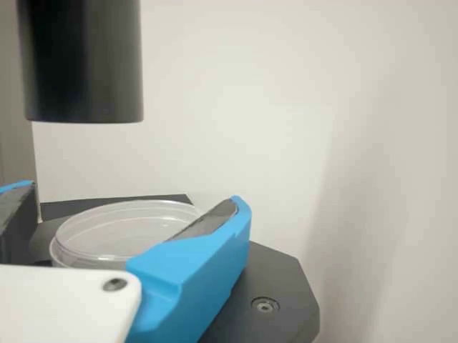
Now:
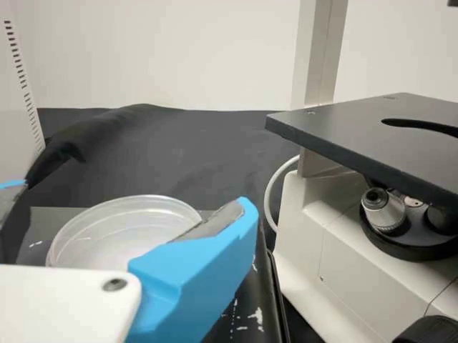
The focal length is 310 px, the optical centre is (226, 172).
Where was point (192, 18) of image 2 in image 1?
out of view
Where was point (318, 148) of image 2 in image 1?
out of view
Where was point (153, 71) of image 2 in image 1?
out of view
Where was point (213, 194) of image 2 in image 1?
out of view
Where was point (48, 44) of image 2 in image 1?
out of view
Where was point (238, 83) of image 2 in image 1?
[50, 142]
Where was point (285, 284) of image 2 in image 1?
out of view
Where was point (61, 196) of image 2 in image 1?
out of view
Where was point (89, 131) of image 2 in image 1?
out of view
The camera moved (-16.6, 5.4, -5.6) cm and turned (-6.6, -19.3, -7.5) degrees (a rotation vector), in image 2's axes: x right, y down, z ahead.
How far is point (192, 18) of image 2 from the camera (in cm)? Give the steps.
Match in image 1: out of view, so can't triangulate
Depth ≈ 82.0 cm
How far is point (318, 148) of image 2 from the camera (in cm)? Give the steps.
Match in image 1: out of view, so can't triangulate
Depth ≈ 20.5 cm
